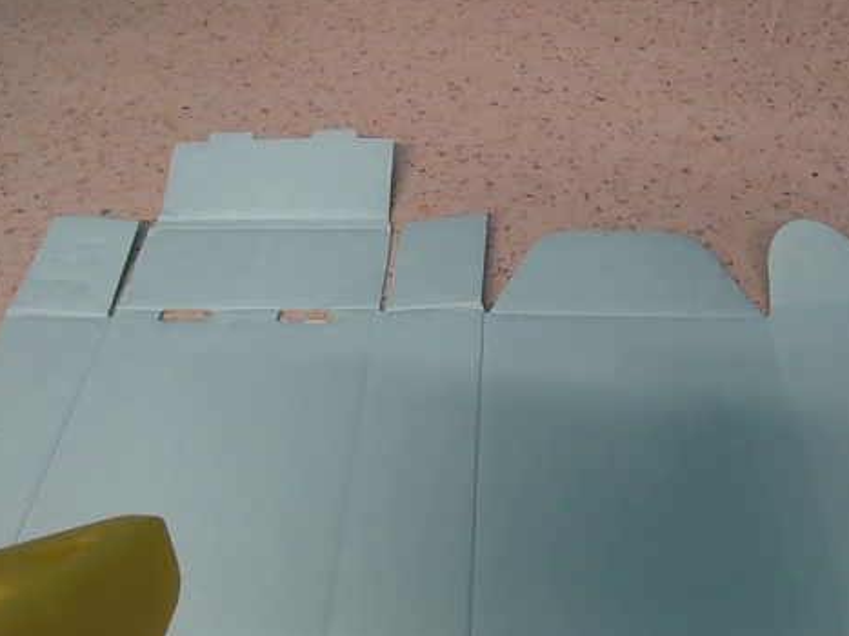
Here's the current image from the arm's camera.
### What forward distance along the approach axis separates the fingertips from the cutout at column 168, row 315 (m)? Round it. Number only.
0.16

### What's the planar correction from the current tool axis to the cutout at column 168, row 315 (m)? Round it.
0.13 left, 0.05 down

